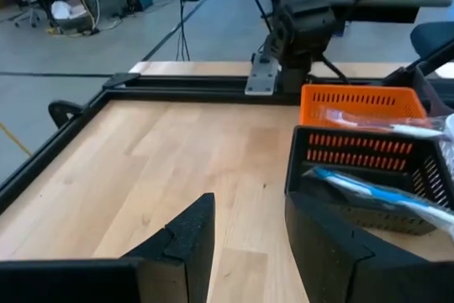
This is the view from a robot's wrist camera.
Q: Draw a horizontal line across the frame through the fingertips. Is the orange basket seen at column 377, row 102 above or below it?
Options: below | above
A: above
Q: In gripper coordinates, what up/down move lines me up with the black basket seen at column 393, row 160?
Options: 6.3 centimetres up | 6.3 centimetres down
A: 6.3 centimetres down
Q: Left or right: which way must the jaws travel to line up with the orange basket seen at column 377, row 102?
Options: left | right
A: right
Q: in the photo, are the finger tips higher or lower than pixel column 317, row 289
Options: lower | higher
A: higher
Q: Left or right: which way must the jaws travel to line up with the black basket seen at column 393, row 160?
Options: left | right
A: right
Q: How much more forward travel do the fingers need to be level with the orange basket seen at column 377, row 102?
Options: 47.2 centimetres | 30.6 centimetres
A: 30.6 centimetres
